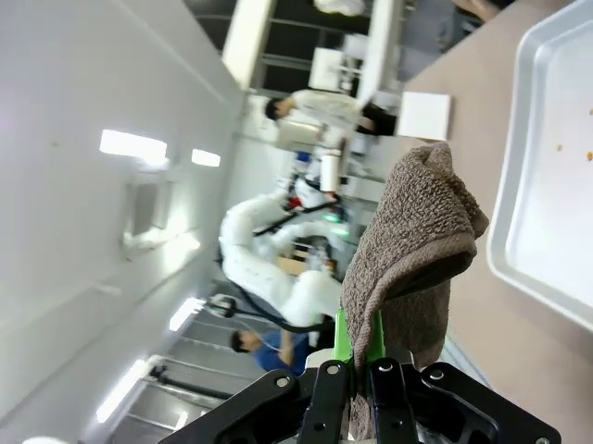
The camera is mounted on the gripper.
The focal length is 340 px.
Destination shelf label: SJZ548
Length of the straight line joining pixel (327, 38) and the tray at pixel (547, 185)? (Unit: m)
~6.81 metres.
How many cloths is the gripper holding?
The gripper is holding one cloth.
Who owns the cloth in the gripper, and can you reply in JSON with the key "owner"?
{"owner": "can't tell from the photo"}
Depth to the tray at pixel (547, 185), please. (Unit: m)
~0.33 metres.
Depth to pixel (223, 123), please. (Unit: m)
~5.22 metres.
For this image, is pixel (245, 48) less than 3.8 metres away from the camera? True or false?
False.
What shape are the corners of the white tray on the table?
Rounded
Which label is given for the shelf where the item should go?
SJZ548
